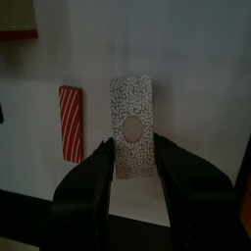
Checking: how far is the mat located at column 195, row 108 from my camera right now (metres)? about 0.171 metres
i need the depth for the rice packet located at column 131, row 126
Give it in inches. about 5.2 inches
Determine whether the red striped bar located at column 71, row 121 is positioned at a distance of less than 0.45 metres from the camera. yes
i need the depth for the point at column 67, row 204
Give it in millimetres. about 70 millimetres
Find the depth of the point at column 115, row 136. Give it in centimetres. about 13.5 centimetres
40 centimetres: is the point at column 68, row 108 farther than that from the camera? no
